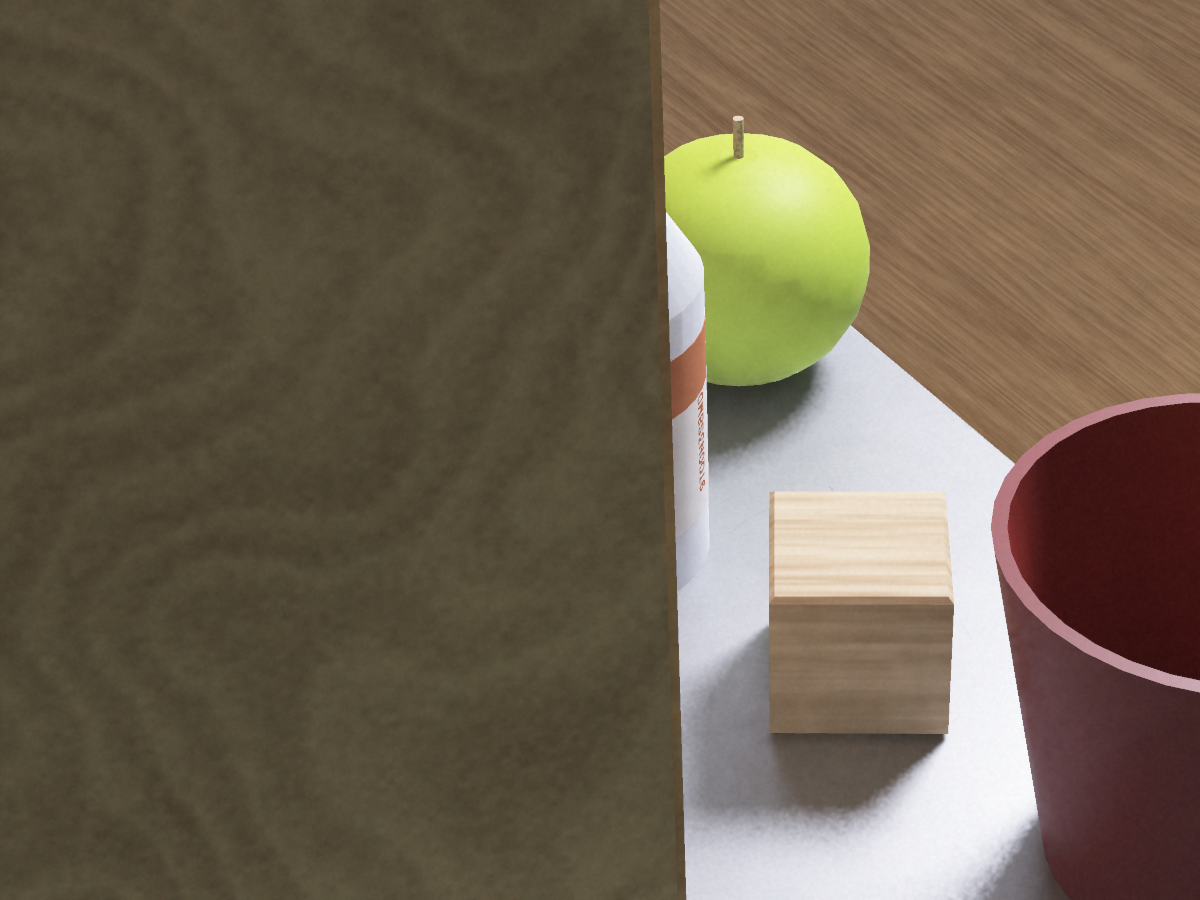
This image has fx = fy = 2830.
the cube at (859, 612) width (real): 3.7 cm
